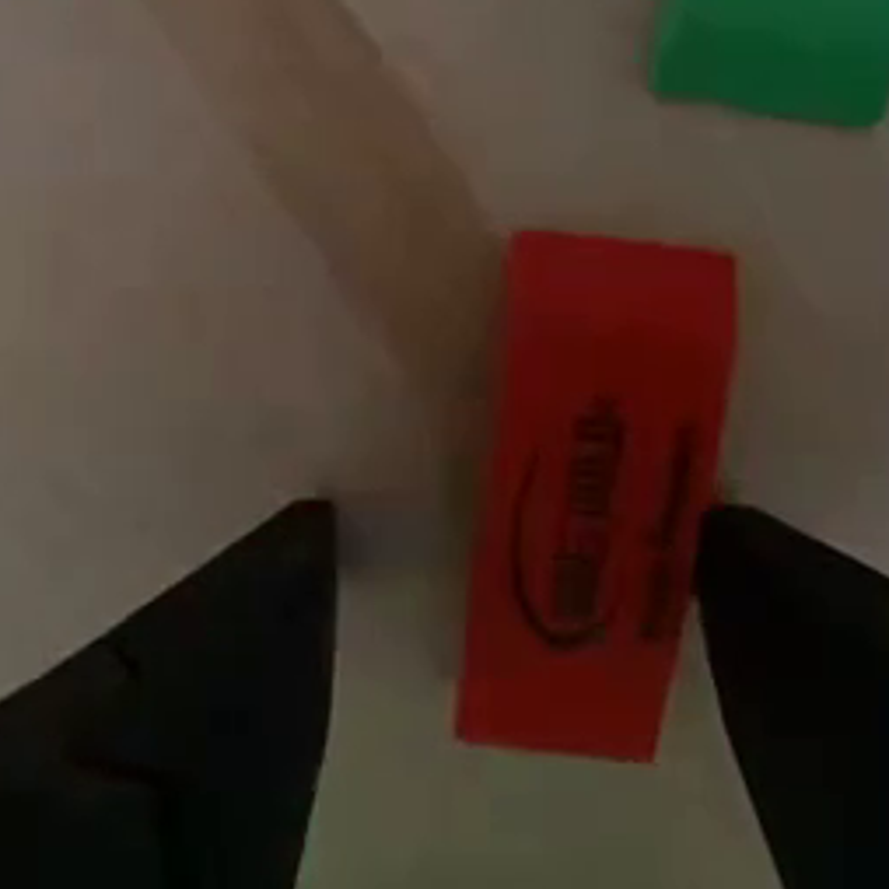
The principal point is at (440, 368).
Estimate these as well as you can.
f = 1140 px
Query: Using a camera-centered coordinate system with x forward, y right, z down, where is the red eraser, in cm?
Result: (10.0, 1.5, 1.6)
